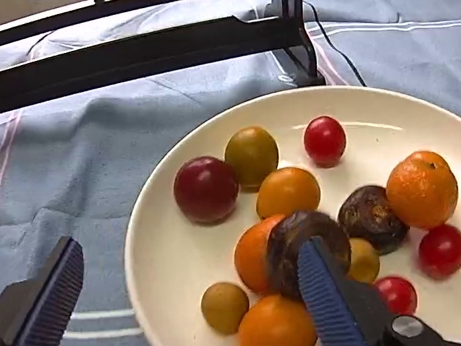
Leave the rightmost of the two items and take the other. Which one gets taken, the dark brown wrinkled fruit at pixel column 364, row 214 or the red fruit at pixel column 204, row 183?
the red fruit
To decrease the gap between the red fruit at pixel column 204, row 183 and the dark brown wrinkled fruit at pixel column 364, row 214 by moving only the red fruit at pixel column 204, row 183, do I sweep it left or right in the image?
right
